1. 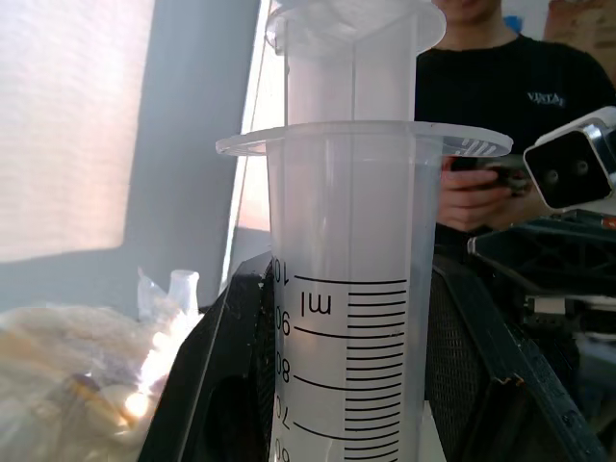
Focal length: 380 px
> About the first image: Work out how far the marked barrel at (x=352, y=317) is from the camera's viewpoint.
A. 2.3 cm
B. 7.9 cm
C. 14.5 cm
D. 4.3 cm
B
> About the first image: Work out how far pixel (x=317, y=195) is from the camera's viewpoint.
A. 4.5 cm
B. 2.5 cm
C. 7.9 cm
C
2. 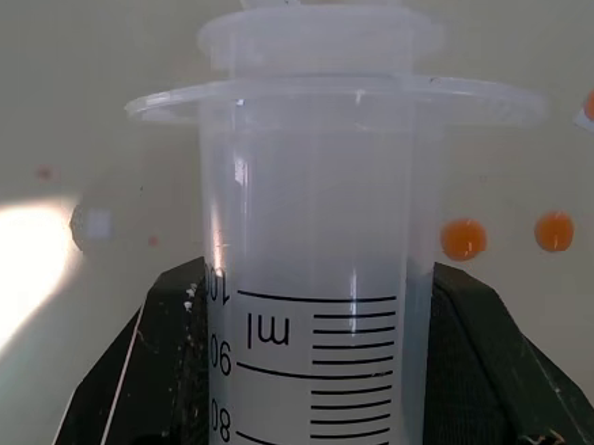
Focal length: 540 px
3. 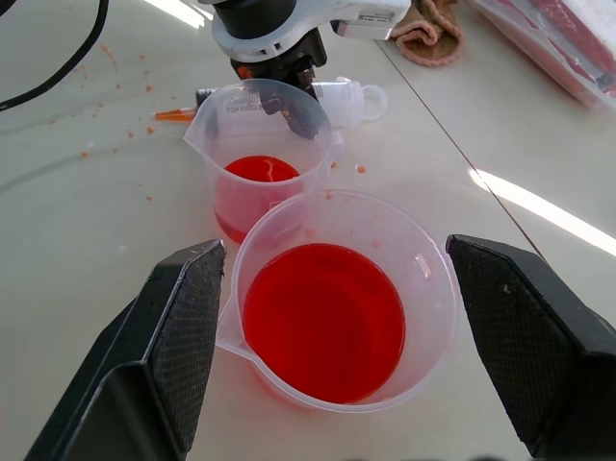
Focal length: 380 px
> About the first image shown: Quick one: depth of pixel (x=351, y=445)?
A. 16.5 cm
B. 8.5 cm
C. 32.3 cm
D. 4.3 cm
B
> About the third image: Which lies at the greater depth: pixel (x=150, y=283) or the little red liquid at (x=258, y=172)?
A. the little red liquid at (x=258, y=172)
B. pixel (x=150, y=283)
A
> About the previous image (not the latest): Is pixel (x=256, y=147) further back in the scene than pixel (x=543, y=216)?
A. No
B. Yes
A
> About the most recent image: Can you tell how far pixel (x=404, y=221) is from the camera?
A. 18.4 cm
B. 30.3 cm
A
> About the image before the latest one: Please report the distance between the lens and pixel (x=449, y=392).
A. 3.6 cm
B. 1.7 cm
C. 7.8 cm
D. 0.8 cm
C
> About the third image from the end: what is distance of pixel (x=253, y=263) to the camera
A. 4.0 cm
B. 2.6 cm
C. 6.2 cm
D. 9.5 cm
D
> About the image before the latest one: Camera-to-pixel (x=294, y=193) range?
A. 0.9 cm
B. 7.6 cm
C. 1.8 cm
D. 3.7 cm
B
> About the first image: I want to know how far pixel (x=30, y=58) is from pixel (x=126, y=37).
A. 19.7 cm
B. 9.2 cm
A
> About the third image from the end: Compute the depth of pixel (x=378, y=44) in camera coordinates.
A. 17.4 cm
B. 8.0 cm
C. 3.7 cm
B
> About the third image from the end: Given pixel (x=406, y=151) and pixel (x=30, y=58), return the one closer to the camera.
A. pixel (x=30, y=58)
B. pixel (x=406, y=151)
B
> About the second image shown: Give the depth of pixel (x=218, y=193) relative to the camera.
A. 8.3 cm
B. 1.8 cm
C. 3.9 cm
A
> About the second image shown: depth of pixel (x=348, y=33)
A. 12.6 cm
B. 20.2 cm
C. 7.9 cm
C
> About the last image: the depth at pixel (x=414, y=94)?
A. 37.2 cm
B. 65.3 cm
A
